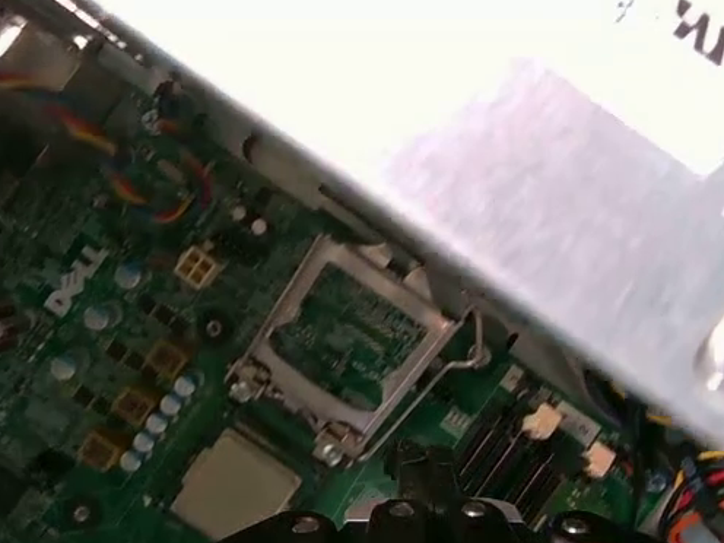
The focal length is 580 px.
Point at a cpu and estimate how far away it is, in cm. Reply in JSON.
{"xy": [234, 485], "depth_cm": 18.5}
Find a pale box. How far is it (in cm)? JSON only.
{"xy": [581, 215], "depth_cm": 5.1}
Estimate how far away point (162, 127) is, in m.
0.19
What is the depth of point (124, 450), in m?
0.18
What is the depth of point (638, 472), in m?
0.18
